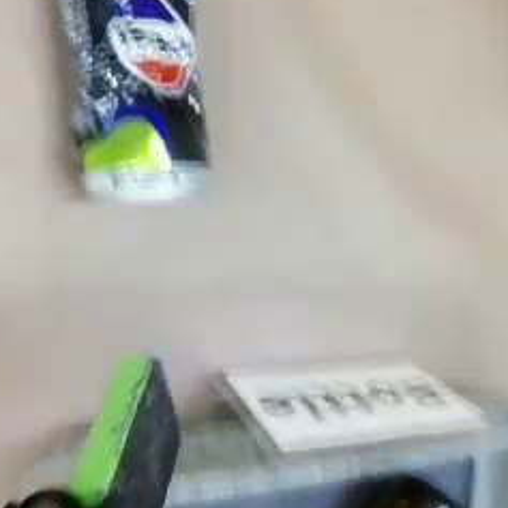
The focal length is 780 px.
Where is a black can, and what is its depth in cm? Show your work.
Location: (127, 54)
Endpoints: (62, 56), (197, 47)
Size in the image = √((197 − 62)² + (56 − 47)²) = 135 px
Physical size ≈ 6.1 cm
Depth = focal length × physical size ÷ size in the image = 780 × 6.1 ÷ 135 = 35.2 cm
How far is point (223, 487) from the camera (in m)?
0.276
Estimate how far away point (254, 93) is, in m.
0.404
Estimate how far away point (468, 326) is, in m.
0.439
